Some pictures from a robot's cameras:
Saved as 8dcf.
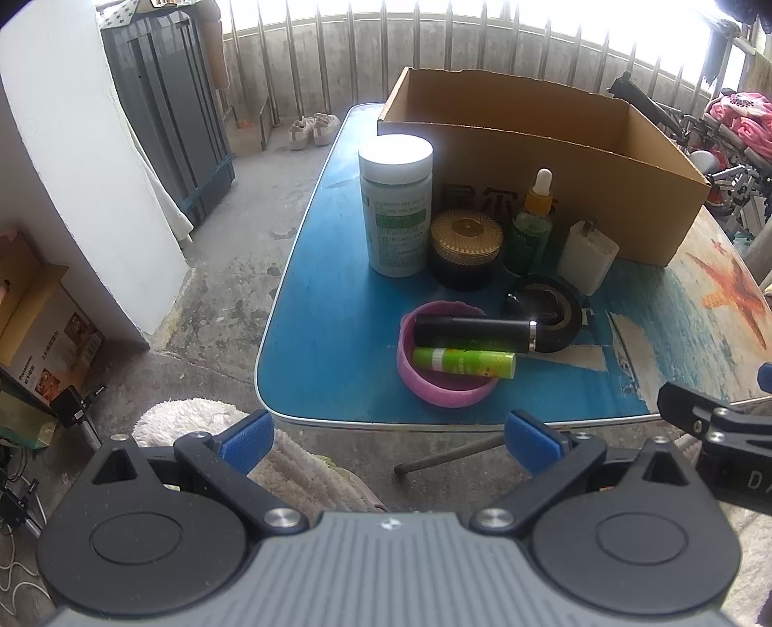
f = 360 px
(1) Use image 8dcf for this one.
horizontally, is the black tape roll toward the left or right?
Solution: right
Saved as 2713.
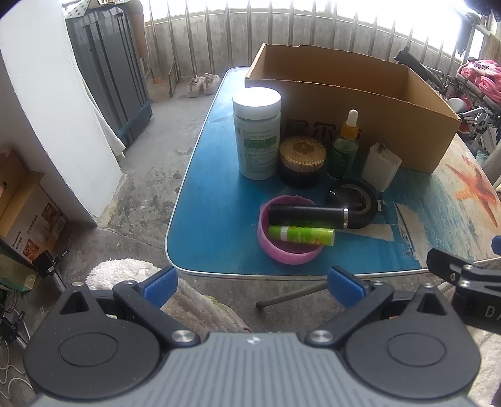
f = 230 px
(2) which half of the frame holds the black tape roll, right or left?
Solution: right
